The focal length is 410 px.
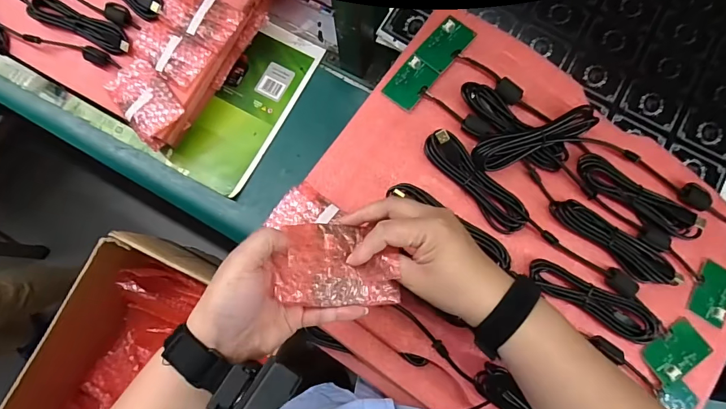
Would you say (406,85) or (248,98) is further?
(248,98)

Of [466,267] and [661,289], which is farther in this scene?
[661,289]

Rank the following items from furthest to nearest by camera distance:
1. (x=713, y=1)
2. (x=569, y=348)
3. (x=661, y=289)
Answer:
(x=713, y=1) > (x=661, y=289) > (x=569, y=348)

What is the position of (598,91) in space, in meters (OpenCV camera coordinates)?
(0.362, -0.173, 0.621)

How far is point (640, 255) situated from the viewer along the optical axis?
459mm

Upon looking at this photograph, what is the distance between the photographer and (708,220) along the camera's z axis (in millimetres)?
475

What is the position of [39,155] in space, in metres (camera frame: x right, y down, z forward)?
(-0.990, -0.149, 1.278)

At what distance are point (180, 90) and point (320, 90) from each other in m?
0.20

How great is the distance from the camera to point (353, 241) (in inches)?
14.09

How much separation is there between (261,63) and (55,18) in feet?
0.95

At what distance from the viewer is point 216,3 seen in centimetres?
59.5

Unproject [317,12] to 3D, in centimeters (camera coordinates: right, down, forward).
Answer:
(-7.3, -31.1, 66.6)

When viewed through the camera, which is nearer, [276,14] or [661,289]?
[661,289]

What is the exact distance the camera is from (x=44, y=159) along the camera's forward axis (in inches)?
50.59

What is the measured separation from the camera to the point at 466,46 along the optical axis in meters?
0.50

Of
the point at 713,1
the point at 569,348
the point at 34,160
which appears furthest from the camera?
the point at 34,160

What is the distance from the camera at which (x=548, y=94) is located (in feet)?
1.60

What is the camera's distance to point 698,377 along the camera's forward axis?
439 millimetres

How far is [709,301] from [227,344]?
20.58 inches

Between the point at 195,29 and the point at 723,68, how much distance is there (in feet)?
2.60

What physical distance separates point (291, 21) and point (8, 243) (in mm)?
1165

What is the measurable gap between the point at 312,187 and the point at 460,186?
0.17 metres

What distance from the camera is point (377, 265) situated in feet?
1.12
